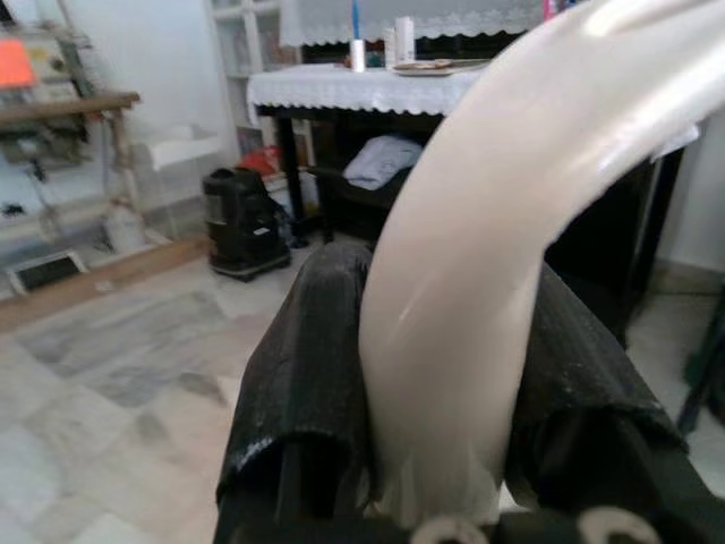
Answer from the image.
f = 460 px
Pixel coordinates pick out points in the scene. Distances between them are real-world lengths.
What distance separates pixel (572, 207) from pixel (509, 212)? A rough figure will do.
11 millimeters.

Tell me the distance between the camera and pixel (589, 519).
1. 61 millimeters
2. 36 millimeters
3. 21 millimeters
1

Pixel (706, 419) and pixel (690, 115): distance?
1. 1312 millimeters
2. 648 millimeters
1

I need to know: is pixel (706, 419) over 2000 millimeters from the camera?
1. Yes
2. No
2

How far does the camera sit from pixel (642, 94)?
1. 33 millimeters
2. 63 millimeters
2

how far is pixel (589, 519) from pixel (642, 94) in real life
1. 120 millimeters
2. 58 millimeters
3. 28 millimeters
2

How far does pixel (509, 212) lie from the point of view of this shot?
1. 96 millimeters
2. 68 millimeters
2

